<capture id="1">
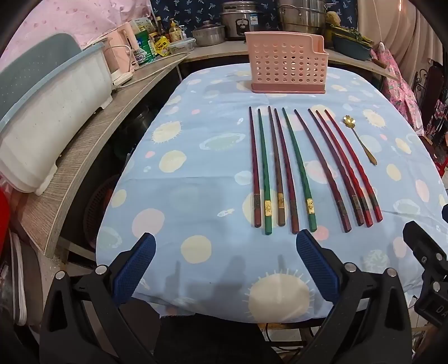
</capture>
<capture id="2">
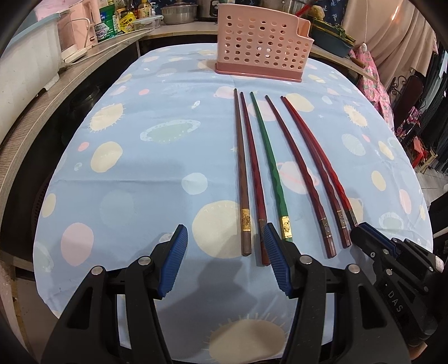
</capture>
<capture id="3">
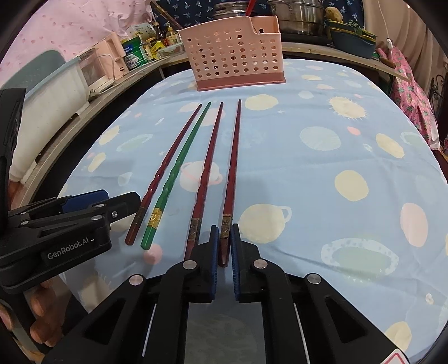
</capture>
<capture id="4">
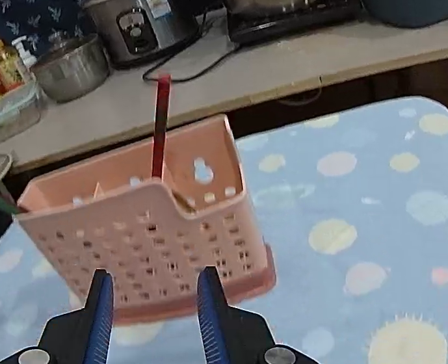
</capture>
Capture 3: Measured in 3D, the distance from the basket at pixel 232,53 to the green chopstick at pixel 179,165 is 24 cm.
